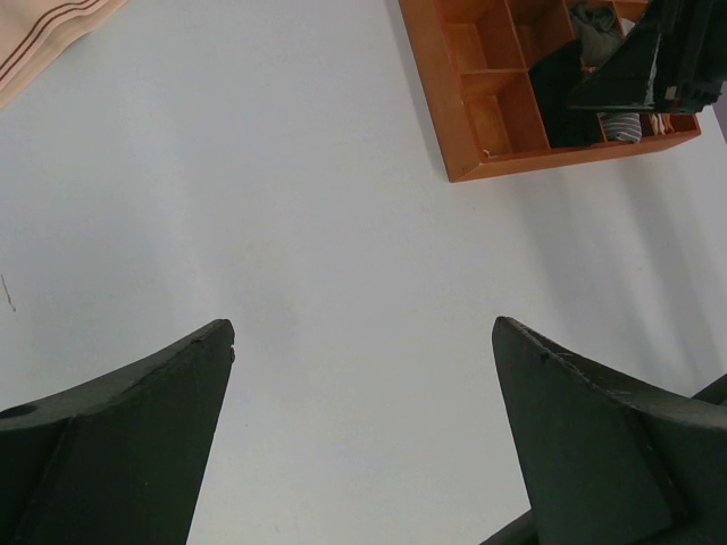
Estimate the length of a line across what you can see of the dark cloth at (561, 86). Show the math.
Physical size ≈ 9.6 cm
Opposite edges: (554, 52), (574, 145)
Size in the image = √((574 − 554)² + (145 − 52)²) = 95 px
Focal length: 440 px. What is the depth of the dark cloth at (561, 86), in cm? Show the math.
Distance = focal length × physical size ÷ size in the image = 440 × 9.6 ÷ 95 = 44.5 cm
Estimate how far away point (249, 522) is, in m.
0.316
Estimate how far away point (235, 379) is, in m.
0.328
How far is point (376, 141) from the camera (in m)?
0.408
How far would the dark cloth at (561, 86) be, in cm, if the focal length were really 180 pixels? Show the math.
Distance = focal length × physical size ÷ size in the image = 180 × 9.6 ÷ 95 = 18.2 cm
